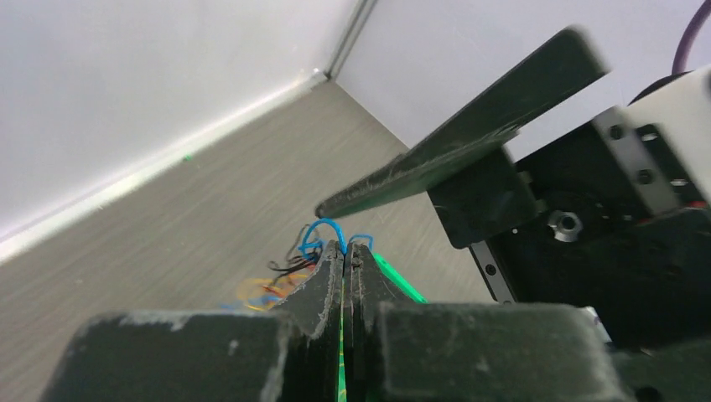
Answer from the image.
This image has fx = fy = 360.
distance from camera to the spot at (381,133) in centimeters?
89.1
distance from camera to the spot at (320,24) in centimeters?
73.7
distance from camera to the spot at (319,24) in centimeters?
73.3
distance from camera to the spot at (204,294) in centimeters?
52.1
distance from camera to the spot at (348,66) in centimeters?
92.4
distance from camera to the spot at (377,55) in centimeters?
86.7
